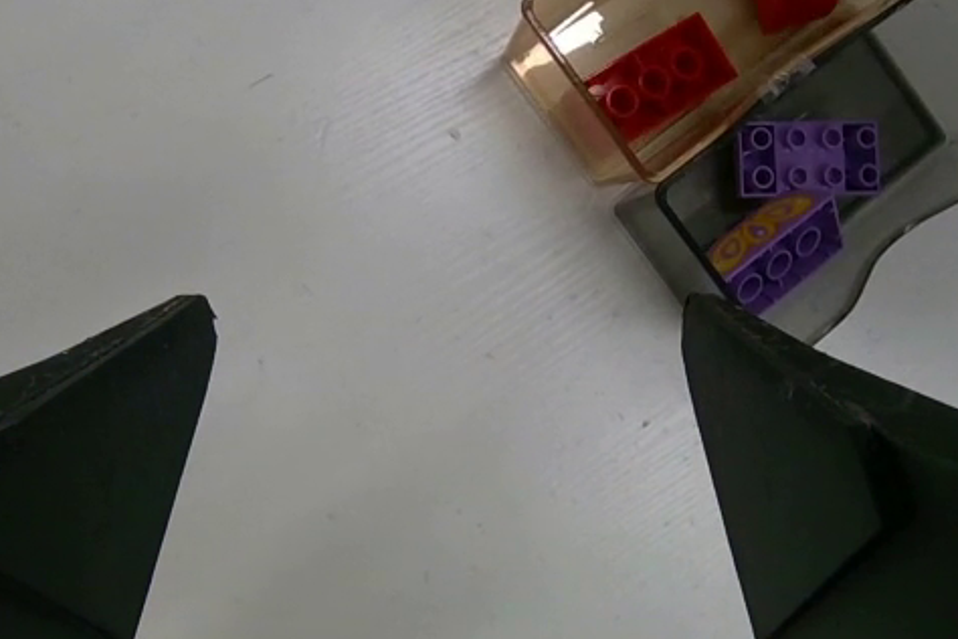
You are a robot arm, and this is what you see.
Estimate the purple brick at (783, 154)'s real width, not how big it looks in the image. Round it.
1 inch.

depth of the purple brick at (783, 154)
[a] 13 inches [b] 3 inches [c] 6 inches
a

